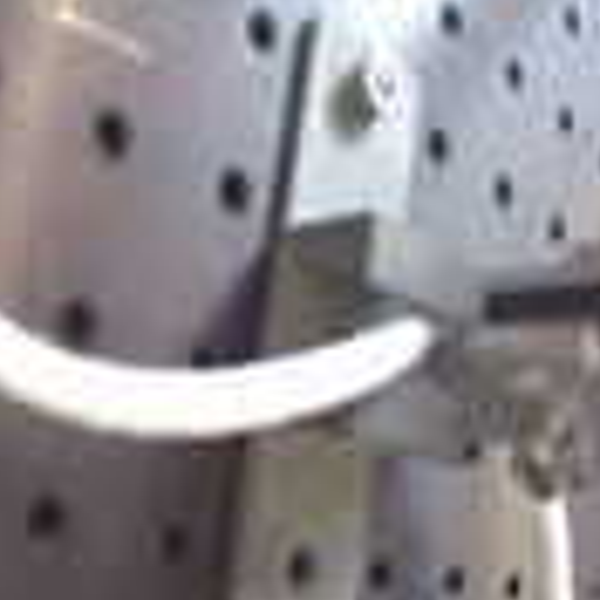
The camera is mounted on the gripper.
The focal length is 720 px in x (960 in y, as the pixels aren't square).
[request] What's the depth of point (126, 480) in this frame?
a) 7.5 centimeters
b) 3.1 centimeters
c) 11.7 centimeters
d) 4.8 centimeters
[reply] c)
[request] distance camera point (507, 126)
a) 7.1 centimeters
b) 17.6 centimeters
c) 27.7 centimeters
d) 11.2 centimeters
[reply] b)
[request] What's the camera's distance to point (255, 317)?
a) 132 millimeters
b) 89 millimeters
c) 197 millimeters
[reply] a)
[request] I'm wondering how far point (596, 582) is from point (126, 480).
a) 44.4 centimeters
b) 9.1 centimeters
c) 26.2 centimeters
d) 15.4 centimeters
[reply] d)
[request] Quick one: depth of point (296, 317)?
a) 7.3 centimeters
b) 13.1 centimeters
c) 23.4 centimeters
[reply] b)
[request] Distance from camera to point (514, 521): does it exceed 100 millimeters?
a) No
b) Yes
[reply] b)
